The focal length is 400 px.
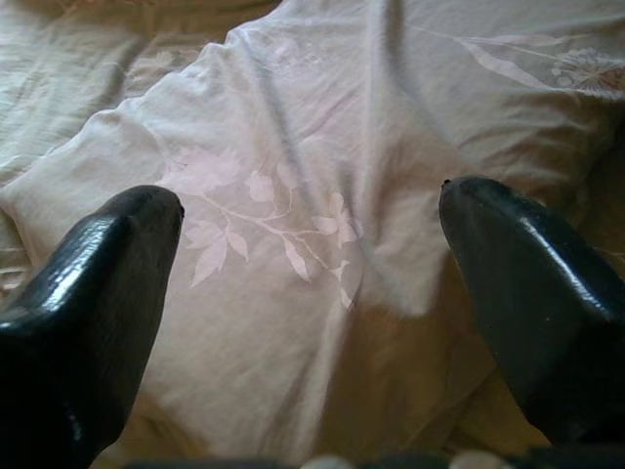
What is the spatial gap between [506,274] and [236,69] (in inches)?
11.76

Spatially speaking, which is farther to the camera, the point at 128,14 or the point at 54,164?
the point at 128,14

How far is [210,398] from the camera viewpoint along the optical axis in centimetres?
18.6

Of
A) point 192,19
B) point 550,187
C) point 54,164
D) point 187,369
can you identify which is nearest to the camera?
point 187,369

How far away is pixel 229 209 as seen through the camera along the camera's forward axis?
24.6 cm

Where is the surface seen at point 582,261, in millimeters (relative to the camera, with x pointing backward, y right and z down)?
(-61, 42, 5)

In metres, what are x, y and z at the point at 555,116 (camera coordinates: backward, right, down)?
(-0.258, 0.156, -0.075)

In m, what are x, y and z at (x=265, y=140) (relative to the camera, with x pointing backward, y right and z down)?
(-0.272, -0.035, -0.063)

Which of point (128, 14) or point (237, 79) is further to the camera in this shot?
point (128, 14)

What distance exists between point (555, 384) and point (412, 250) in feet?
0.47

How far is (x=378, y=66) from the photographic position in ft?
0.94

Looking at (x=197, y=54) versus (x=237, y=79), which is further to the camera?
(x=197, y=54)

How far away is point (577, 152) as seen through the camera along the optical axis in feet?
0.86

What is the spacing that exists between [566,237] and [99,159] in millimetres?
299

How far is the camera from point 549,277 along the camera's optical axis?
0.207 ft

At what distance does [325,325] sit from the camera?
0.629ft

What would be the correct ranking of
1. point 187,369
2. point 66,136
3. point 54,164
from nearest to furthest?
point 187,369, point 54,164, point 66,136

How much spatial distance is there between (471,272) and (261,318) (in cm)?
13.2

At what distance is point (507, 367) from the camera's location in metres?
0.08

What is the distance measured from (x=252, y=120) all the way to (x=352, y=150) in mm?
82

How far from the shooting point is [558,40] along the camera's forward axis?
293 mm

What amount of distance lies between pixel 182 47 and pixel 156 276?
0.49 metres

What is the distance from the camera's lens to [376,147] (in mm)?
242
